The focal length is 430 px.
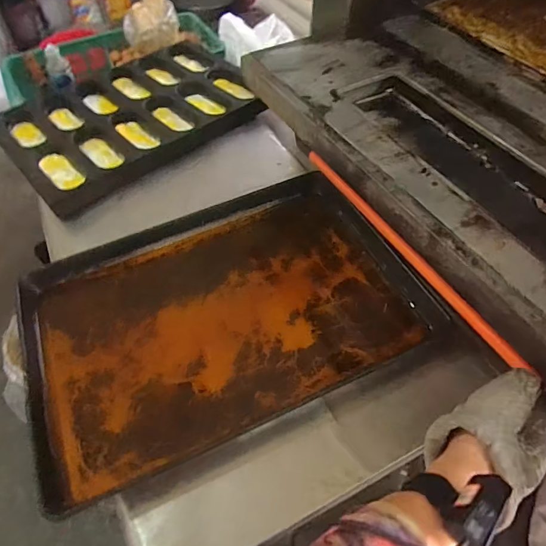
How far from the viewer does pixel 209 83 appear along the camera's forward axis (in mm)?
1094

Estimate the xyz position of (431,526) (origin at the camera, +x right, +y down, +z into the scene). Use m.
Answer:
(0.138, 0.222, 0.389)

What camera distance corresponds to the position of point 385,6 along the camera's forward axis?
87.4cm

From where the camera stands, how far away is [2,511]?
48.23 inches

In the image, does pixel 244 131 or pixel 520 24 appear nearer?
pixel 520 24

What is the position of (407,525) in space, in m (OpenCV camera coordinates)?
(0.111, 0.209, 0.367)

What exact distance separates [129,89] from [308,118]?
0.634 m

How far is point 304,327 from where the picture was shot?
694 millimetres

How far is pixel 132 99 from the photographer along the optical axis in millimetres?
1066

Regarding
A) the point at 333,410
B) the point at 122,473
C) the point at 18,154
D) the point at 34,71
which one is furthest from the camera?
the point at 34,71

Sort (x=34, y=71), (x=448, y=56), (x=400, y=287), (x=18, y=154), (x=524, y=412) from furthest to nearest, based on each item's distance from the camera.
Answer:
1. (x=34, y=71)
2. (x=18, y=154)
3. (x=448, y=56)
4. (x=400, y=287)
5. (x=524, y=412)

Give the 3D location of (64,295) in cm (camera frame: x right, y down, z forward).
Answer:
(-36.4, 3.8, 73.0)

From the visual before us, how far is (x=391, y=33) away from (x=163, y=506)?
3.152 ft

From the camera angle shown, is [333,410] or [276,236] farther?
[276,236]

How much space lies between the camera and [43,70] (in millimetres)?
1355

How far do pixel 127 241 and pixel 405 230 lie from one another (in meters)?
0.488

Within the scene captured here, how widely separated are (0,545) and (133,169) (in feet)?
3.686

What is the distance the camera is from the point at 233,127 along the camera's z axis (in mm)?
1070

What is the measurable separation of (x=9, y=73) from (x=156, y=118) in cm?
65.7

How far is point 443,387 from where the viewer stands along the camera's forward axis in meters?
0.621

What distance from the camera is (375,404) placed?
626 mm

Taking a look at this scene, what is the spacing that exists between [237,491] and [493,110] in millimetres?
708

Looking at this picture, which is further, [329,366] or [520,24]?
[520,24]
